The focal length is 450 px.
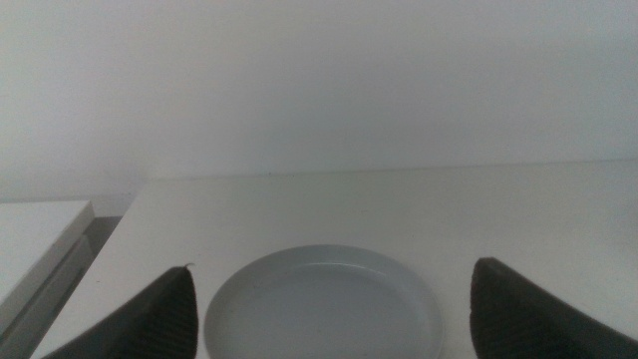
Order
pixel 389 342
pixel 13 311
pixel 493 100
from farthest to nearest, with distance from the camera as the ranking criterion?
1. pixel 493 100
2. pixel 13 311
3. pixel 389 342

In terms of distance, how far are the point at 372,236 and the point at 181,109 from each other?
310 millimetres

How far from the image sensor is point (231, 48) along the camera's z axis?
579mm

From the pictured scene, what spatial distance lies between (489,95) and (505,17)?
0.338 ft

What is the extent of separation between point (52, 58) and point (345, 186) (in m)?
0.409

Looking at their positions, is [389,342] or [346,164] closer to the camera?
[389,342]

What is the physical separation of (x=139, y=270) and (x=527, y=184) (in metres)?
0.499

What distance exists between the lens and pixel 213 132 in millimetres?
628

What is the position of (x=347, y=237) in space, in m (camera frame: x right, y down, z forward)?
(0.032, 0.065, 0.505)

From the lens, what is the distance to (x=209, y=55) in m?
0.582

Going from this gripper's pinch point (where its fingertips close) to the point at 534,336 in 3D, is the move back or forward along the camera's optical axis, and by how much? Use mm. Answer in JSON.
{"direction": "back", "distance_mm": 31}

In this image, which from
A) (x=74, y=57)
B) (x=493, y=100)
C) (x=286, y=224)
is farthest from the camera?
(x=493, y=100)

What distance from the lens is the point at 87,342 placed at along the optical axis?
8.1 cm

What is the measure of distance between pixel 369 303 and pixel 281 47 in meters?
0.347

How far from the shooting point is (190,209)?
0.575m

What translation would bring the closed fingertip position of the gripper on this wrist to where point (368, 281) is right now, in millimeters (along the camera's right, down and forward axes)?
(43, 66, 310)

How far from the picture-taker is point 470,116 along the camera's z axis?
64.5cm

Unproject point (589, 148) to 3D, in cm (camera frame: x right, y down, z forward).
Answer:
(40.6, -4.7, 68.0)

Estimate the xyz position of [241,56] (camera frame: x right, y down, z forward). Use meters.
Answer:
(-0.099, -0.159, 0.584)

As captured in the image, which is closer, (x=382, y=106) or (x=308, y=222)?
(x=308, y=222)

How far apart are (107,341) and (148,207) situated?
0.531 meters

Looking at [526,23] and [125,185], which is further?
[125,185]

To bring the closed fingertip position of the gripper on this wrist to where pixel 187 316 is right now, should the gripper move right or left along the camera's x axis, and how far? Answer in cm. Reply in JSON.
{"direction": "left", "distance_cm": 3.6}

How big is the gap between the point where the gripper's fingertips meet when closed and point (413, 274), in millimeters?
318

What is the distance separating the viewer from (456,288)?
42.1cm

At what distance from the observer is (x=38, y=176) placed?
2.097ft

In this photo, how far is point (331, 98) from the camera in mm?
618
